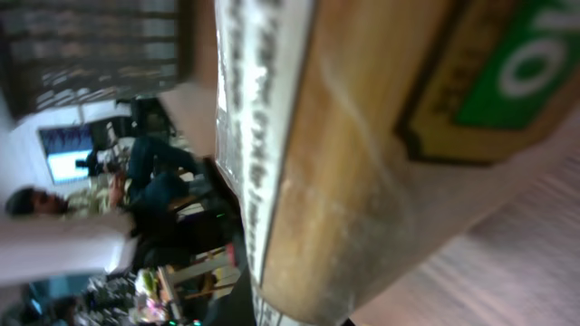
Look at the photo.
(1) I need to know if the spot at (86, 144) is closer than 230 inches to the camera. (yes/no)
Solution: yes
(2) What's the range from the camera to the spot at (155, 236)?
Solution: Close to 15.0 inches.
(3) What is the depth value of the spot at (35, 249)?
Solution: Roughly 12.1 inches from the viewpoint.
